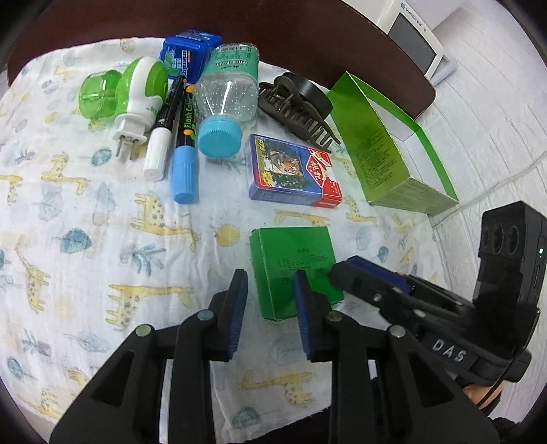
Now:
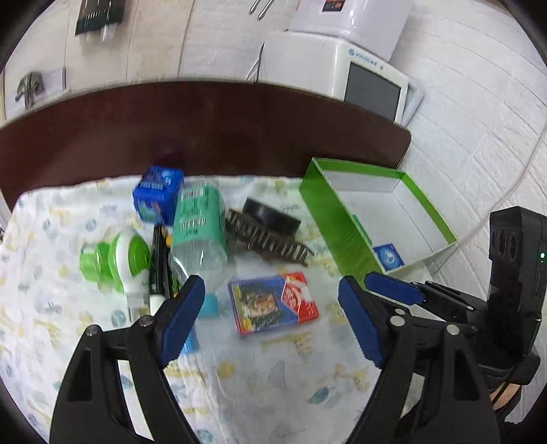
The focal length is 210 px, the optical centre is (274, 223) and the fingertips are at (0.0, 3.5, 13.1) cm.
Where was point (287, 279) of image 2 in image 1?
[313, 152]
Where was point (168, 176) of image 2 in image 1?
[207, 36]
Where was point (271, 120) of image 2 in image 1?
[319, 23]
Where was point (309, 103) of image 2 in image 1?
[356, 23]
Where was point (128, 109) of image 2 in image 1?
out of view
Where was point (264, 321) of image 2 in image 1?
[286, 181]
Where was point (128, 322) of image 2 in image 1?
[112, 161]
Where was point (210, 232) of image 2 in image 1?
[250, 72]
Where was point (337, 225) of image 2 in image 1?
[360, 134]
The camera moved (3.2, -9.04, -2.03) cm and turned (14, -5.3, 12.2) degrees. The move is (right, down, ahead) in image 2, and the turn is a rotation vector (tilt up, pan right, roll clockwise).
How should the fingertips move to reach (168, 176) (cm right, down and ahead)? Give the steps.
In image 1: (207, 36)
Lens distortion: too large to triangulate
Depth ≈ 22.9 cm
Right of the camera ≈ -13.0 cm
Down from the camera ≈ -5.8 cm
Offset = (right, down, depth) - fingertips = (-13.0, -5.8, 22.9) - (0.0, 3.5, 13.1) = (-13.0, -9.3, 9.8) cm
Would the fingertips close on that exact spot? no
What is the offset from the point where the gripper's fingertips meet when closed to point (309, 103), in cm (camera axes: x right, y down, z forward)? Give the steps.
In image 1: (356, 23)
Lens distortion: too large to triangulate
Depth ≈ 25.1 cm
Right of the camera ≈ 4.7 cm
Down from the camera ≈ -16.4 cm
Offset = (right, down, depth) - fingertips = (4.7, -16.4, 25.1) - (0.0, 3.5, 13.1) = (4.7, -19.9, 12.0) cm
Would the fingertips close on that exact spot? no
